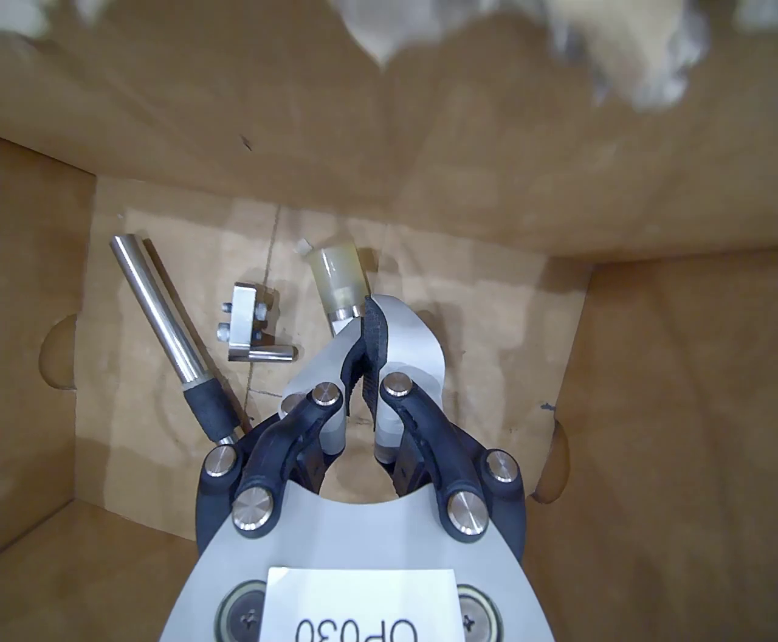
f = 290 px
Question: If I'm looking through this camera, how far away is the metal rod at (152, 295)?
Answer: 15.6 cm

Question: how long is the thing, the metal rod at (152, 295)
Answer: 8.6 cm

